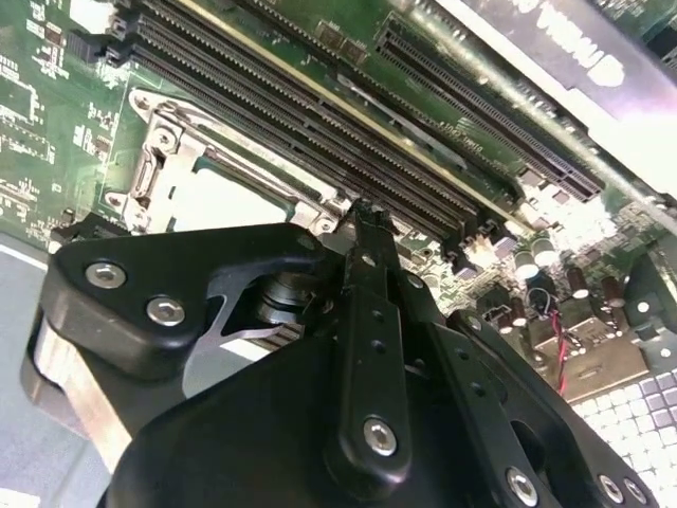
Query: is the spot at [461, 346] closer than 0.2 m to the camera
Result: Yep.
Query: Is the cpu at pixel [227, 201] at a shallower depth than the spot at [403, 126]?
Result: Nope.
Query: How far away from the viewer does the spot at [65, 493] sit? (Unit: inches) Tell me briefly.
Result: The spot at [65, 493] has a depth from the camera of 6.7 in.
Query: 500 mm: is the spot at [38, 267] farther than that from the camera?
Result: Nope.
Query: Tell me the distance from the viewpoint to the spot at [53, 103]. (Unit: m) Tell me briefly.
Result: The spot at [53, 103] sits 0.156 m from the camera.
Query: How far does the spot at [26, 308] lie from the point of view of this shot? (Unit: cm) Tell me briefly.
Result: From where the picture was taken, the spot at [26, 308] is about 20.2 cm away.
